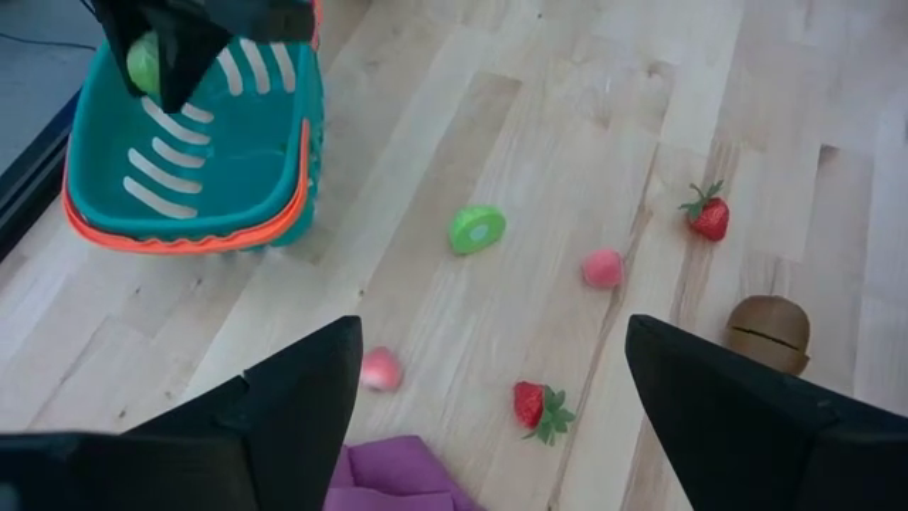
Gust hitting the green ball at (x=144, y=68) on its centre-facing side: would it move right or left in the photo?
left
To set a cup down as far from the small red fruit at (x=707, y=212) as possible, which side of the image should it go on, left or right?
left
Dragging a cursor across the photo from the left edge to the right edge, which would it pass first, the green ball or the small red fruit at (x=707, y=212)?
the green ball
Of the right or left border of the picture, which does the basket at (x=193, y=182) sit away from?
right
